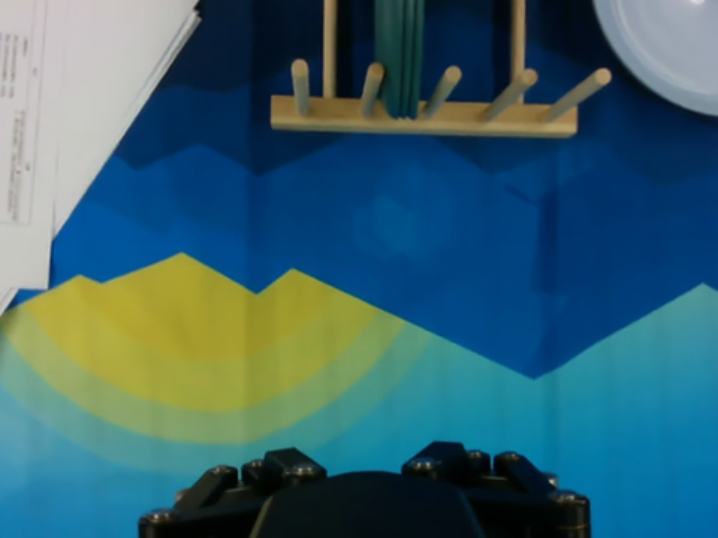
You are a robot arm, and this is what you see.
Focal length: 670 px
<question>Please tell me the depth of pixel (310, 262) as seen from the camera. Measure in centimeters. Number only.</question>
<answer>47</answer>
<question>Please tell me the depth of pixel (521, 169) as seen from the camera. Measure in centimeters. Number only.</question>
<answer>48</answer>
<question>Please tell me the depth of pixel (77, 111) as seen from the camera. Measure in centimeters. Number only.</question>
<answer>46</answer>
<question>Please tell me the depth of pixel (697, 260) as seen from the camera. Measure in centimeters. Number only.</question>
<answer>49</answer>
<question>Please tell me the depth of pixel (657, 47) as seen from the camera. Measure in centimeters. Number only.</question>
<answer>48</answer>
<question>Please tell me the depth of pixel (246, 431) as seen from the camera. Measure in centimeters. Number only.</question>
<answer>47</answer>
